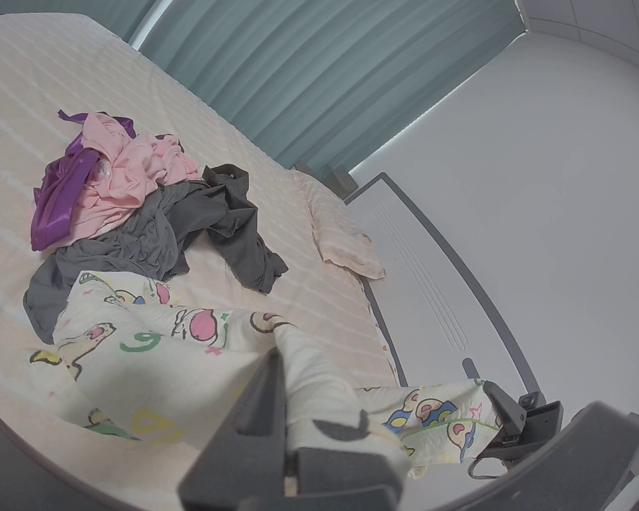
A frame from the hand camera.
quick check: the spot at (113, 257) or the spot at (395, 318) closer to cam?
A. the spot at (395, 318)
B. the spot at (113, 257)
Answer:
B
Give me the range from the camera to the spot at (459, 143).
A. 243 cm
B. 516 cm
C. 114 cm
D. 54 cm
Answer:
C
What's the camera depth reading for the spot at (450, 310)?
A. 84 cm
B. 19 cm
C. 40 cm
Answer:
A
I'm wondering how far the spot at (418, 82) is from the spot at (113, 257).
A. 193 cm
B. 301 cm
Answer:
A
